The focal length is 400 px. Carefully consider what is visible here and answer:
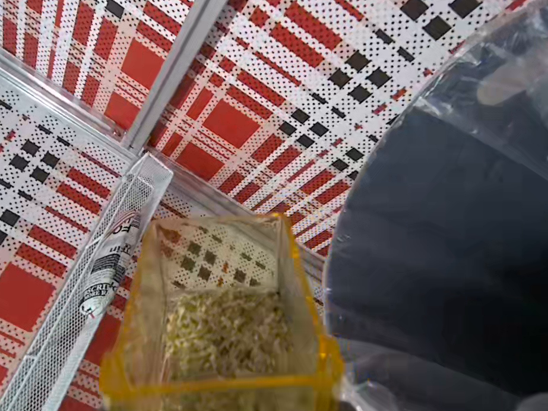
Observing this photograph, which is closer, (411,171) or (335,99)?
(411,171)

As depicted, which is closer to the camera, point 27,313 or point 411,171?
point 411,171

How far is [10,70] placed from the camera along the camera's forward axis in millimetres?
612

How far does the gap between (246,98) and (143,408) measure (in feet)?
1.721

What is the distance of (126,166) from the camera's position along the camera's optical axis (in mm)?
694

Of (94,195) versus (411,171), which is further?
(94,195)

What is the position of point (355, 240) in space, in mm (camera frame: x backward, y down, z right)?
(-301, 24, 57)

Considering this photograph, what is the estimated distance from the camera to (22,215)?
570 mm

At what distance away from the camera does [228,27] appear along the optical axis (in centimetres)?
48.8

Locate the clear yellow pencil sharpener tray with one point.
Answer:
(225, 353)

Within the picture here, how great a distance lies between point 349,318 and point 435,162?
0.421 ft

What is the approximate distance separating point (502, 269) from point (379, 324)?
0.381 ft

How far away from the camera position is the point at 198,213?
73.1cm

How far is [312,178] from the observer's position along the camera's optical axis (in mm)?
667

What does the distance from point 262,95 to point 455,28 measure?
9.28 inches

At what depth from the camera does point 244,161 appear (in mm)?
673

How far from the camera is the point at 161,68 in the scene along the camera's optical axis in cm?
51.4

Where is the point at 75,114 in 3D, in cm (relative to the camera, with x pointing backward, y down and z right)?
(-65.4, -14.7, -34.6)
